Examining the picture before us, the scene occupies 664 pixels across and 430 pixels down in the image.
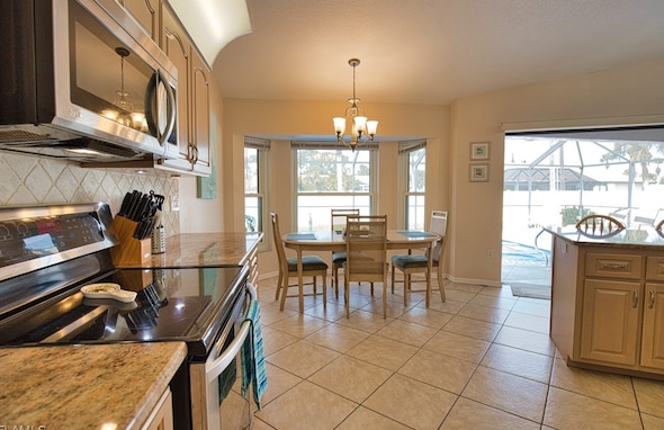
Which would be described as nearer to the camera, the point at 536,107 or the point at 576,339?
the point at 576,339

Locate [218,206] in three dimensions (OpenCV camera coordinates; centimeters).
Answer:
(-140, -10, 398)

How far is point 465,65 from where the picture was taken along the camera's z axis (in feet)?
10.9

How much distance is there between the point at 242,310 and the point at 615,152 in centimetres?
656

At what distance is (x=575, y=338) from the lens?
2.20 m

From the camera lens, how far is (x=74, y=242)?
124 cm

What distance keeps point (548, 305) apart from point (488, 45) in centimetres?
273

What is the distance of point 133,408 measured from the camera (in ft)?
1.73

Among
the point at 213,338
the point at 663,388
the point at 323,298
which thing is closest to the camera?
the point at 213,338

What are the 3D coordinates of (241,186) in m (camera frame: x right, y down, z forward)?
(-1.20, -0.38, 4.25)

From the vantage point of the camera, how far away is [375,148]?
4.84 metres

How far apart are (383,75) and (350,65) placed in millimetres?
466

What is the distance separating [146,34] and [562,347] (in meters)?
3.15

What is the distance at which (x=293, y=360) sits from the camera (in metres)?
2.36

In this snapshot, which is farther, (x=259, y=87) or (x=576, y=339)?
(x=259, y=87)

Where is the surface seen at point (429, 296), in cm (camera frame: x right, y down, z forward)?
(105, 88, 347)

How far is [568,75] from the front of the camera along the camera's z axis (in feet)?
11.9

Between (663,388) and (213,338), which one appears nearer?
(213,338)

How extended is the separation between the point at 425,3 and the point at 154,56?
195cm

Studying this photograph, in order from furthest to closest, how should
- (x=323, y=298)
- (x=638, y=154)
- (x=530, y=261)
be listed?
(x=530, y=261) > (x=638, y=154) > (x=323, y=298)

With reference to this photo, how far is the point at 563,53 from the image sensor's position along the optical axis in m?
3.12

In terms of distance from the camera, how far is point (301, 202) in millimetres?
4822

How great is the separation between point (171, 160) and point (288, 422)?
151cm
